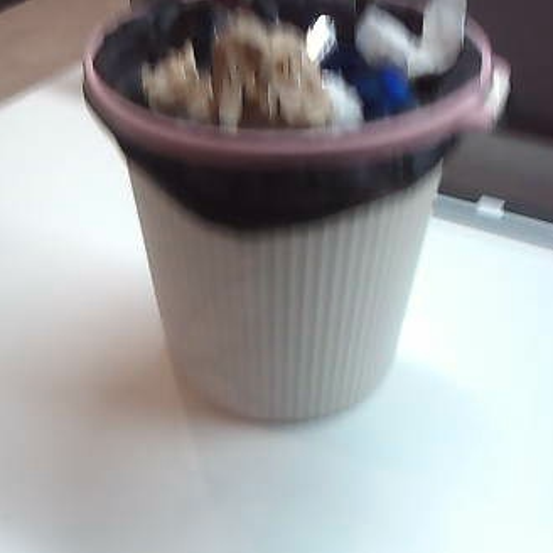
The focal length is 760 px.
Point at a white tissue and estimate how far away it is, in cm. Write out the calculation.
Position in the image: (385, 41)
Edge pixels: (362, 57), (464, 16)
Span in the image = √((464 − 362)² + (57 − 16)²) = 110 px
True span ≈ 6.6 cm
Distance = focal length × true span / span in the image = 760 × 6.6 / 110 = 45.6 cm
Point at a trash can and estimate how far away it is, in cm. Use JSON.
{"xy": [284, 235], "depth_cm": 43.5}
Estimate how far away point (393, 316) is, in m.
0.54
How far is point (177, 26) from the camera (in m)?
0.54
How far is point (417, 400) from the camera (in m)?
0.60
